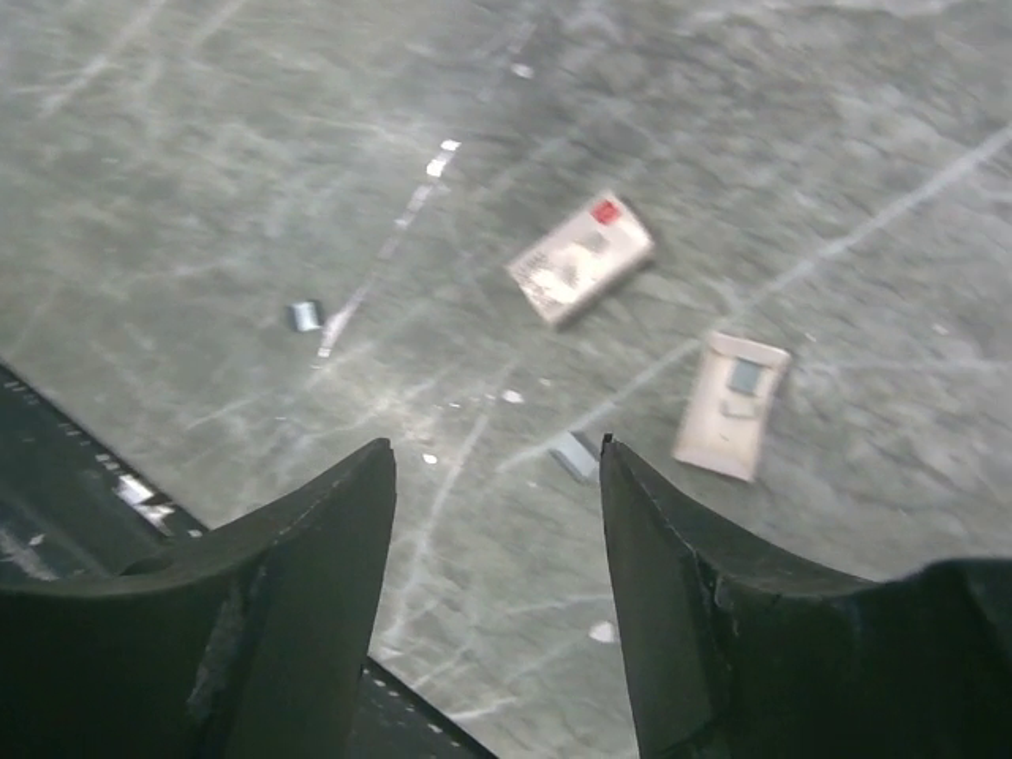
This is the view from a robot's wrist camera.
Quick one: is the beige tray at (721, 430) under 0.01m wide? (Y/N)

N.

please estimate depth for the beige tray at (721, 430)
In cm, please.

It's 25.3cm away.

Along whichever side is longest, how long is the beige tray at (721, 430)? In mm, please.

My estimate is 53mm.

